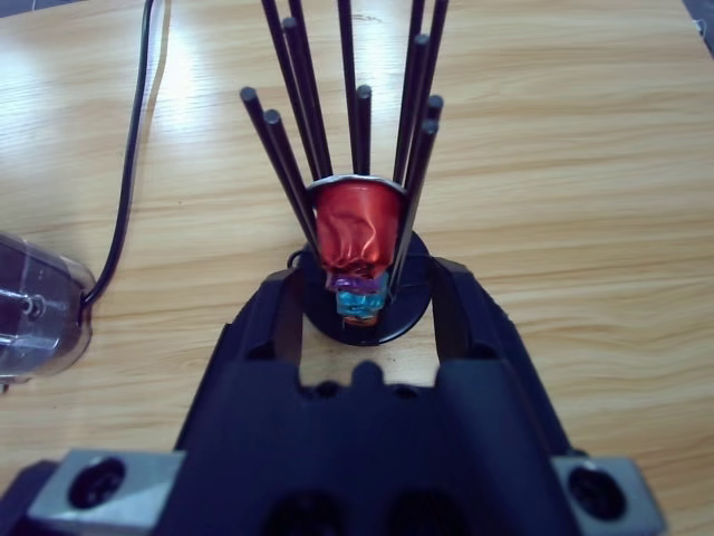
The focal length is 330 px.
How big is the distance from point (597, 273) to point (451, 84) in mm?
218

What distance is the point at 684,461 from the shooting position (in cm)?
23.4

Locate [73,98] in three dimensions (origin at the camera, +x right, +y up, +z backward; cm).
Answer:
(-29.0, 18.3, -31.8)

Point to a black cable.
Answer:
(131, 168)

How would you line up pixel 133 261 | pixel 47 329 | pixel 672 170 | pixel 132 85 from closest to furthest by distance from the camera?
1. pixel 47 329
2. pixel 133 261
3. pixel 672 170
4. pixel 132 85

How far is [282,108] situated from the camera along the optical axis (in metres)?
0.313

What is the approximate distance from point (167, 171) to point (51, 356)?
0.564ft

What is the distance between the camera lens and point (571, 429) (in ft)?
0.790

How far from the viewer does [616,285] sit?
268mm

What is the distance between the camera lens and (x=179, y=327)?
260 millimetres

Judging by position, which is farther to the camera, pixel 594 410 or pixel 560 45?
pixel 560 45

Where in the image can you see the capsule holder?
[362, 312]

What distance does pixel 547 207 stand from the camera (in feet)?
0.939

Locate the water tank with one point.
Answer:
[32, 319]

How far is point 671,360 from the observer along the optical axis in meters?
0.253

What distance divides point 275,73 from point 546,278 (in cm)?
31.5

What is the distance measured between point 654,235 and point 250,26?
43.4 cm

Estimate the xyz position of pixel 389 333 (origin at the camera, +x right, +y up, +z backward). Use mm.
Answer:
(18, -37, -249)

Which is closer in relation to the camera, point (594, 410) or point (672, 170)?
point (594, 410)

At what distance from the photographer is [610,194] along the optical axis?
0.289 meters

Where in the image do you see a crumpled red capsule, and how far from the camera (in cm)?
[358,232], 9.2 cm
